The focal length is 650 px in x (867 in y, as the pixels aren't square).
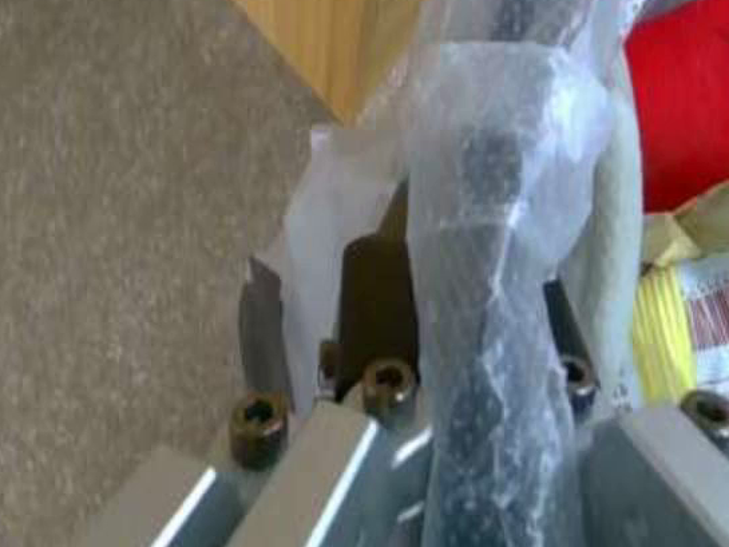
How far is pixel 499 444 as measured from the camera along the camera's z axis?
0.311 feet

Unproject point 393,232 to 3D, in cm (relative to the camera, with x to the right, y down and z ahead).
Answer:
(0.6, -0.6, 12.6)

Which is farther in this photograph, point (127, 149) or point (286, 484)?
point (127, 149)

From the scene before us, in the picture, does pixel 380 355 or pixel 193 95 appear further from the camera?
pixel 193 95

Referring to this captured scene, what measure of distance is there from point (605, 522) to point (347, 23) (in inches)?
10.56

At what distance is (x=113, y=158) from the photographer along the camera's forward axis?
14.71 inches

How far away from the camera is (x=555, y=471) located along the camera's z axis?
96 millimetres

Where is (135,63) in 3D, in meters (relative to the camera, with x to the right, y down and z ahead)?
(-0.136, -0.094, 0.389)

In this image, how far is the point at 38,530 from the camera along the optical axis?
12.73 inches

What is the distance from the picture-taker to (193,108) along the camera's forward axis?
0.386 m

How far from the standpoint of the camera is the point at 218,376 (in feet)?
1.149

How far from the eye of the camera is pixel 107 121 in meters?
0.379

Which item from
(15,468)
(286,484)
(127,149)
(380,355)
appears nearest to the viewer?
(286,484)

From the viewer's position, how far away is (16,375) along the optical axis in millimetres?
340

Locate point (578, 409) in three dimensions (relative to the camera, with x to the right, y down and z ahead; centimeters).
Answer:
(3.3, 1.6, 10.2)

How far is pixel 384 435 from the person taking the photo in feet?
0.307

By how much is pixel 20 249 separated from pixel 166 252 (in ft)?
0.252

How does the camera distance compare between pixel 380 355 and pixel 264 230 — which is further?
pixel 264 230

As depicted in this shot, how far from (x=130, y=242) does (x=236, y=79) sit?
96mm

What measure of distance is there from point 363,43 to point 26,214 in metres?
0.197

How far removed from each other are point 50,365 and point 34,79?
5.11 inches

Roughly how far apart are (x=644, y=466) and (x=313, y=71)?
326 millimetres

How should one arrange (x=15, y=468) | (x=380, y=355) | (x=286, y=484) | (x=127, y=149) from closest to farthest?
(x=286, y=484) < (x=380, y=355) < (x=15, y=468) < (x=127, y=149)
